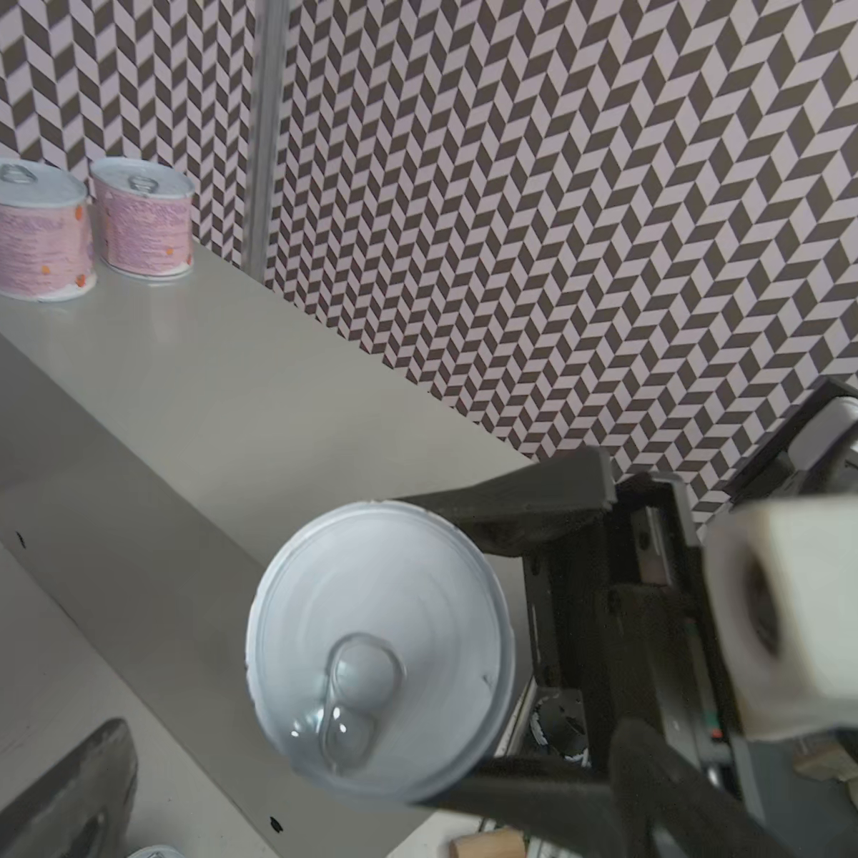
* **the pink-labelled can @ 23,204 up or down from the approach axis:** up
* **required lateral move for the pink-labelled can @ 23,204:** left
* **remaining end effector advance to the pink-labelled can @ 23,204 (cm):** 27.8
